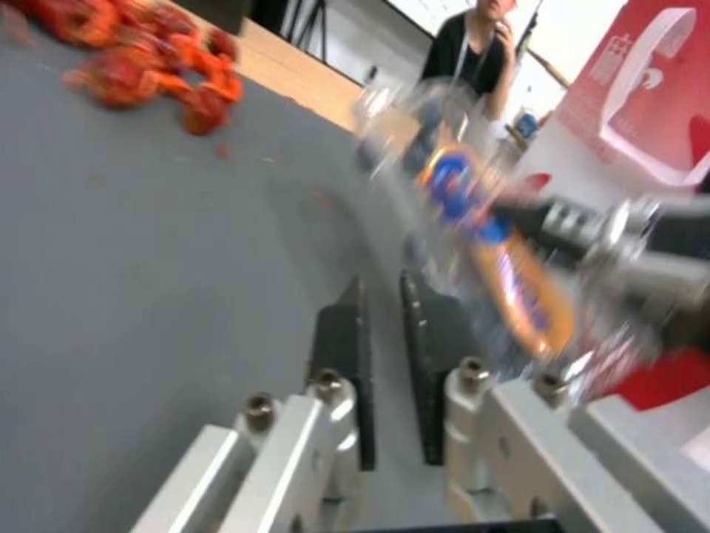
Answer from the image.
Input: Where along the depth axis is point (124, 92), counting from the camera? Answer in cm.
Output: 24.9 cm
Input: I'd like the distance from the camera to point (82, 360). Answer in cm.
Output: 14.8 cm
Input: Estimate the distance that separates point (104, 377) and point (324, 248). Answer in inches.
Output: 6.5 in
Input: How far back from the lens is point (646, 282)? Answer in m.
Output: 0.176 m
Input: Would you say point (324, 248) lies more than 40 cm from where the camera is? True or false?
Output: false
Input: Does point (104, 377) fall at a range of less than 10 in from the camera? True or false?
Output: true
